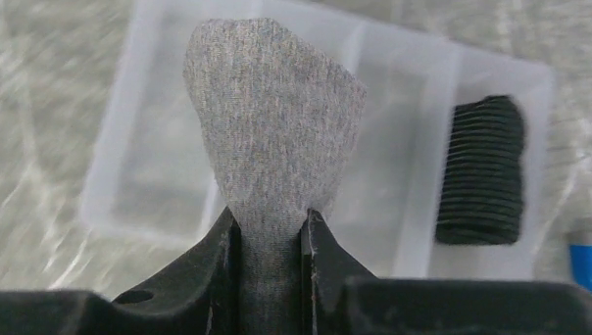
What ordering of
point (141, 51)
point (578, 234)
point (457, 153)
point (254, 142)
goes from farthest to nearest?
point (578, 234)
point (141, 51)
point (457, 153)
point (254, 142)

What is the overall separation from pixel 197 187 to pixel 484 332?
0.963 ft

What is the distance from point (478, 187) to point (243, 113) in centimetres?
20.2

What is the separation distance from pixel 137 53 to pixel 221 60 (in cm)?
20.2

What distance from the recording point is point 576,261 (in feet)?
1.12

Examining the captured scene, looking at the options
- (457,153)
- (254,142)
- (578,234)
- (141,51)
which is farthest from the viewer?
(578,234)

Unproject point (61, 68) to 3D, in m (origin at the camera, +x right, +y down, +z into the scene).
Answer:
(-0.173, -0.073, 0.310)

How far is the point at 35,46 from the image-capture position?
1.014 ft

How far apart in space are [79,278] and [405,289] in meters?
0.31

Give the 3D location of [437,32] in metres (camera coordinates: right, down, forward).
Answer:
(0.119, -0.113, 0.355)

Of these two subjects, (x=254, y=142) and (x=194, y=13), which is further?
(x=194, y=13)

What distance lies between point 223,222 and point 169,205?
0.19 metres

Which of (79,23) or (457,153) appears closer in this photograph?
(457,153)

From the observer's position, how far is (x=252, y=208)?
0.13m

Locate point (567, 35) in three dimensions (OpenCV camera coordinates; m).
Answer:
(0.240, -0.117, 0.372)

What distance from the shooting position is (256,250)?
4.94 inches

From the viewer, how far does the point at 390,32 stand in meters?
0.29

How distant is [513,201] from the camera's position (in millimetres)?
281

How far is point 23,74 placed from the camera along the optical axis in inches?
12.03

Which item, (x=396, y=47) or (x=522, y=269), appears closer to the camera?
(x=396, y=47)

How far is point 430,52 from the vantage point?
309mm

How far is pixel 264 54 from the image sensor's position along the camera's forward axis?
13.4cm

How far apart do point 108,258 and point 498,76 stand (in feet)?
1.10
